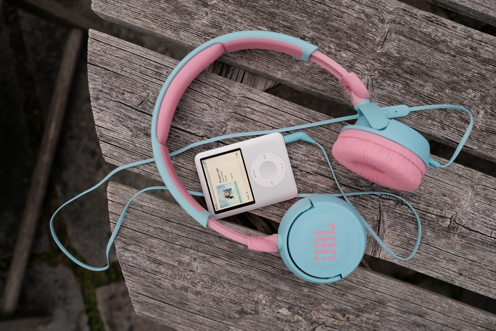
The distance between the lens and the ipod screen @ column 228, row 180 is 0.308 m.
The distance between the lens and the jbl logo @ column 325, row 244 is 0.277 m.
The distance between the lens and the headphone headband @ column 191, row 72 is 0.281 m.
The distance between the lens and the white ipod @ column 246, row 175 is 0.309 m.
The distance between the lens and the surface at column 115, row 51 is 0.302 m.
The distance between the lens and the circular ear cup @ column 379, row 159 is 0.245 m.
